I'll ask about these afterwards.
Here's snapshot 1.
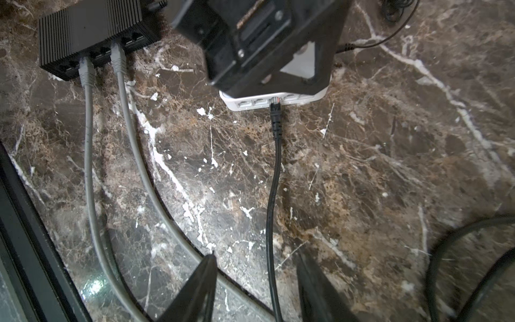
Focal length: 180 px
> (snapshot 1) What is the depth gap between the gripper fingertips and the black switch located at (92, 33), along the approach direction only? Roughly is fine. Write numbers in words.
nineteen centimetres
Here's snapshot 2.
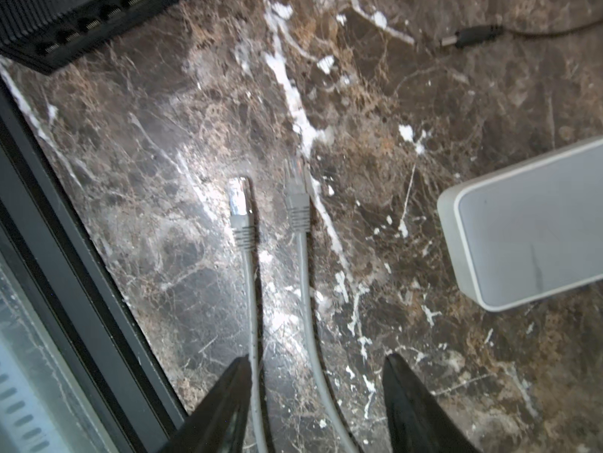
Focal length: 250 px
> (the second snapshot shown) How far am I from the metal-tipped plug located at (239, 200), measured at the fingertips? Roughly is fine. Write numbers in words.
ten centimetres
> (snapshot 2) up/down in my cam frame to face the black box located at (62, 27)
up
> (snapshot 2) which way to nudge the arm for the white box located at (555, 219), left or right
right
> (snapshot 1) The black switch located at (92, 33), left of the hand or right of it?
left
